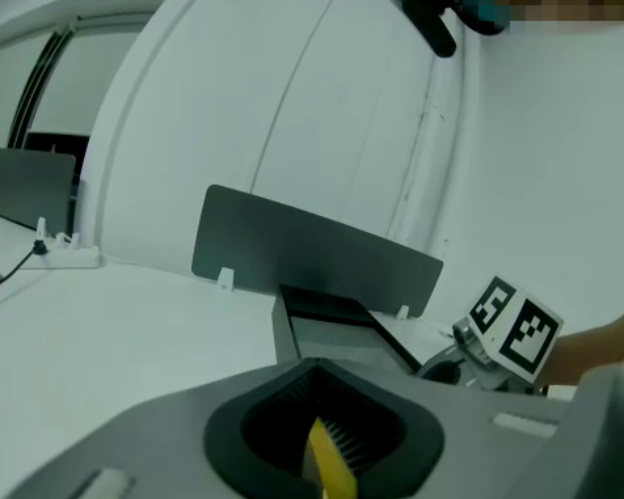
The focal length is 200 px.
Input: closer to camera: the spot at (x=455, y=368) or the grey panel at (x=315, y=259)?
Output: The spot at (x=455, y=368).
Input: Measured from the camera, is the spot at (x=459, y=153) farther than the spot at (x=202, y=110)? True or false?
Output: True.
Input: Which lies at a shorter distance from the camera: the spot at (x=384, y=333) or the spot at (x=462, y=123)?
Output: The spot at (x=384, y=333).
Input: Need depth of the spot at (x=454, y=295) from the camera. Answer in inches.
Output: About 32 inches.
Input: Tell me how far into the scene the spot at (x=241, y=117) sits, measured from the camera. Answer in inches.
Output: About 21 inches.
